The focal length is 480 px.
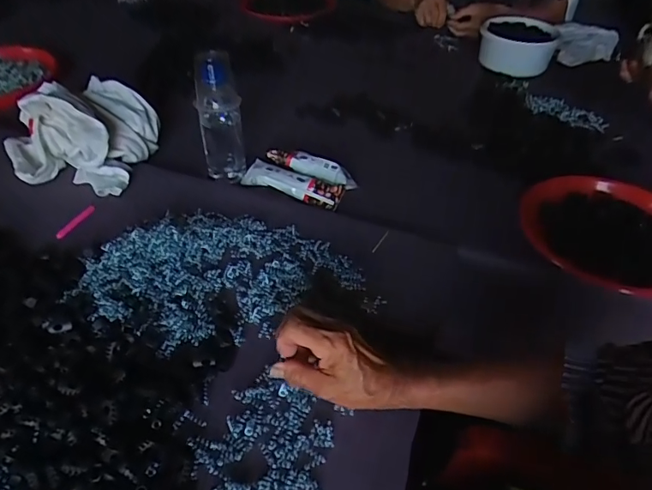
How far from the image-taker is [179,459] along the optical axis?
15.56 inches

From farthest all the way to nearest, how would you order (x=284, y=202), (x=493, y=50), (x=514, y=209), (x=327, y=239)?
(x=493, y=50) → (x=514, y=209) → (x=284, y=202) → (x=327, y=239)

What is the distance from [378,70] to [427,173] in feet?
1.648

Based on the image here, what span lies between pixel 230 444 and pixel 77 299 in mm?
230

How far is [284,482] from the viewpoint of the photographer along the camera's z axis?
1.295ft

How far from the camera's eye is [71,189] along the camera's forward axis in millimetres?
682

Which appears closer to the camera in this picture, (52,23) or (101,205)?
(101,205)

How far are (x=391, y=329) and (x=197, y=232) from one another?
0.270 meters

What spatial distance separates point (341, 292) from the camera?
0.552 m

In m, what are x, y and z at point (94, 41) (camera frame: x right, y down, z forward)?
(-0.528, -0.464, 1.086)

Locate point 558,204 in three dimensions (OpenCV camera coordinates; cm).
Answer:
(33.4, -5.8, 69.1)

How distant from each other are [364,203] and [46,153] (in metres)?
0.464

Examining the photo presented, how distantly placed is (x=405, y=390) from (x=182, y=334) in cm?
23.1

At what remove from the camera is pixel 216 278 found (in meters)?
0.554

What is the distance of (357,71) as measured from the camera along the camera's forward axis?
1.262 m

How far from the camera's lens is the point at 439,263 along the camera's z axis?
0.627 meters

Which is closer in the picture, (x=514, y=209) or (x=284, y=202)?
(x=284, y=202)

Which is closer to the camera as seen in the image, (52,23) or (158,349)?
(158,349)

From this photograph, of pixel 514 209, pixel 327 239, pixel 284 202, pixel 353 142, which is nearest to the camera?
pixel 327 239

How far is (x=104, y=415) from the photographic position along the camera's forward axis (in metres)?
0.394

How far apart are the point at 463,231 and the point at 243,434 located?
553 millimetres

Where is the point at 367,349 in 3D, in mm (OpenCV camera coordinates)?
(38, 94, 432)

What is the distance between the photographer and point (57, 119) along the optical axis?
682 mm
